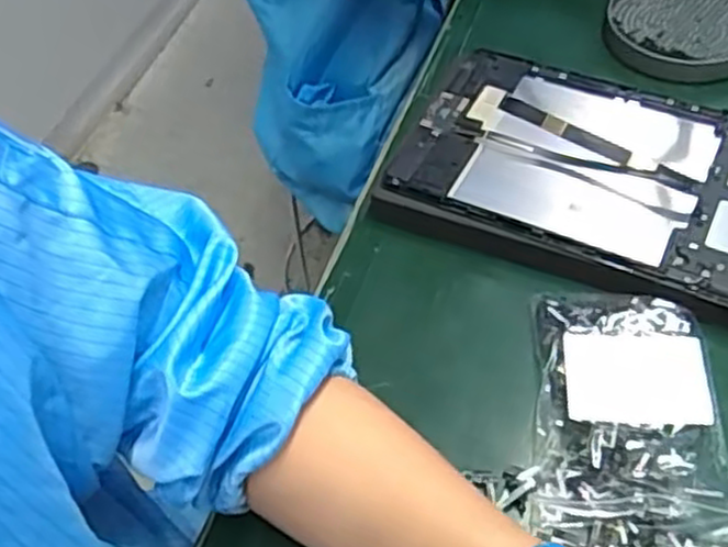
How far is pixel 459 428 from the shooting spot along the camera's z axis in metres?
0.428

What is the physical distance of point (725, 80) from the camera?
1.895 ft

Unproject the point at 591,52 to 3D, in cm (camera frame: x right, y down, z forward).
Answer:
(18.5, -18.0, 65.2)

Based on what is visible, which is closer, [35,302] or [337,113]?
[35,302]

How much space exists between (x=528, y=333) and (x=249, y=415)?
7.59 inches

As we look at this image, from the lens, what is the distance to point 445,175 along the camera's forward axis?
0.507 m

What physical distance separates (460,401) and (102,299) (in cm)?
22.2

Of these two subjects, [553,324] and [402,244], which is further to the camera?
[402,244]

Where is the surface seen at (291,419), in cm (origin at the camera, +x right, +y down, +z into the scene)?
(-2.9, 5.8, 32.4)

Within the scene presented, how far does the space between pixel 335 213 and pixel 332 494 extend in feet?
2.266

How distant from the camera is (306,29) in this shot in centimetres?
86.0

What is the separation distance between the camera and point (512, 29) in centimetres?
69.0

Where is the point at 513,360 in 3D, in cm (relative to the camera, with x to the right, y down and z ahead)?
(8.4, 4.9, 45.0)

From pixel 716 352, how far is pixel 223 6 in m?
1.743

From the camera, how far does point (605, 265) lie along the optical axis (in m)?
0.464

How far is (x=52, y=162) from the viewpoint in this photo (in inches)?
11.19

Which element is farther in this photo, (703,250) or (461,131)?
(461,131)

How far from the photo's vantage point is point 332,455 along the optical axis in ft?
1.067

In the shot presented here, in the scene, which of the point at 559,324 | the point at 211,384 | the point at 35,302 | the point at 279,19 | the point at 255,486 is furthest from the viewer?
the point at 279,19

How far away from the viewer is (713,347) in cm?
44.8

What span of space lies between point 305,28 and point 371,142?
0.464 ft

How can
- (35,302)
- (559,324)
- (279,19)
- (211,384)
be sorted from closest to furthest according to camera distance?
1. (35,302)
2. (211,384)
3. (559,324)
4. (279,19)

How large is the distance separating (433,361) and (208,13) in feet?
5.531
